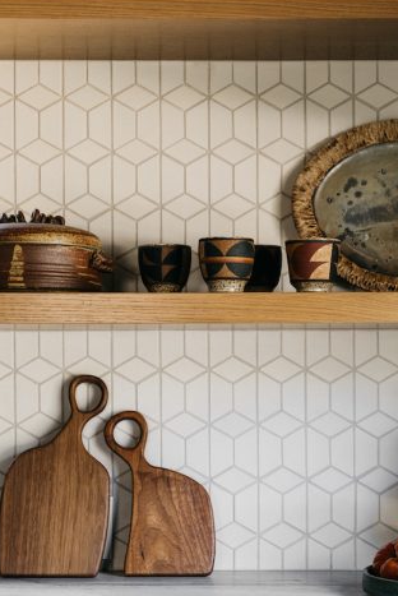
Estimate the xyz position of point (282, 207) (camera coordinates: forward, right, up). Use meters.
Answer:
(2.60, 0.19, 0.20)

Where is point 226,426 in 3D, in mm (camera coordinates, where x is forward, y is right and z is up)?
(2570, 60, -284)

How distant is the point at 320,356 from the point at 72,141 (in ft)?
2.38

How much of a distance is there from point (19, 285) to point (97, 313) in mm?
176

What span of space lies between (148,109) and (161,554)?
0.97m

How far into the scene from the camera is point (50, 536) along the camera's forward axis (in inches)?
98.5

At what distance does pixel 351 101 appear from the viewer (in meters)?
2.60

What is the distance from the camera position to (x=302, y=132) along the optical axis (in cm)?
260

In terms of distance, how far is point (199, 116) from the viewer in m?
2.62

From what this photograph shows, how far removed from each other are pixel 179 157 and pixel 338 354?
0.56m

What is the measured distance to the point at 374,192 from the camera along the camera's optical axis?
2557mm

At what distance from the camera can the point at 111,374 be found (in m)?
2.60

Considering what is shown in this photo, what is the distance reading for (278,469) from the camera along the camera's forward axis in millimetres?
2554

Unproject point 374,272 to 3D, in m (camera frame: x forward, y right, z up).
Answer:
(2.55, 0.38, 0.06)

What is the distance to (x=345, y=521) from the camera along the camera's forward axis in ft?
8.32

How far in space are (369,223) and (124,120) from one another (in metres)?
0.59

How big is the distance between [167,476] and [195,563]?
0.20m

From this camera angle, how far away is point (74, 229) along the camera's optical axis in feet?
7.86
